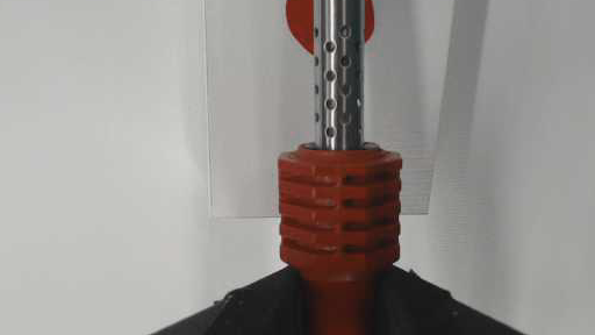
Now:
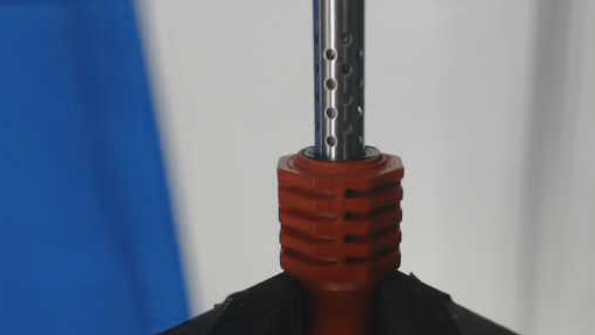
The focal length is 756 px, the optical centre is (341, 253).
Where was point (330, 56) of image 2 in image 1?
moved
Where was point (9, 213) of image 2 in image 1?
out of view
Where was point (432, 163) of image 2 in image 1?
out of view
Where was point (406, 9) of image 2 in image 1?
hidden
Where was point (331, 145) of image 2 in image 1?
moved
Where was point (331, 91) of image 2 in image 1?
moved
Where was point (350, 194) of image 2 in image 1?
moved
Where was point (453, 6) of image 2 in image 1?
hidden
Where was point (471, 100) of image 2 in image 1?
out of view
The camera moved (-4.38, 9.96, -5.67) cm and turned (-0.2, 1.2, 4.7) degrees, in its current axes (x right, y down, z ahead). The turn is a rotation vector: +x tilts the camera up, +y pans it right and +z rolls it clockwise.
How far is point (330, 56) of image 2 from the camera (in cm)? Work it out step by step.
Match in image 1: it moved, so can't triangulate
Estimated depth ≈ 14.0 cm
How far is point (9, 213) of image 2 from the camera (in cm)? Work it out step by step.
Match in image 1: out of view, so can't triangulate
Estimated depth ≈ 28.2 cm
